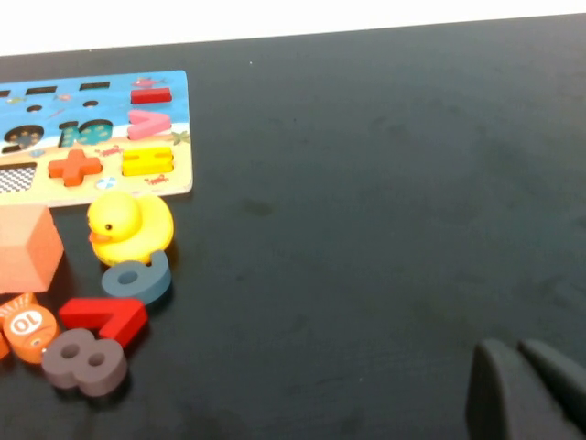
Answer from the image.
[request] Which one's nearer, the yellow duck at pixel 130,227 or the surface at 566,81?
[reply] the yellow duck at pixel 130,227
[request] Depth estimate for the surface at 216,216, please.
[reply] It's roughly 0.344 m from the lens.
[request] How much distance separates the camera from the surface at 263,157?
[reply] The surface at 263,157 sits about 0.394 m away.
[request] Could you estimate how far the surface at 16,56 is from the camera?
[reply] The camera is 0.518 m from the surface at 16,56.
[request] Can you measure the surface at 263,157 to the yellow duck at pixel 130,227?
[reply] About 0.128 m.
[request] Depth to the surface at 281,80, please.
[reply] Close to 0.483 m.
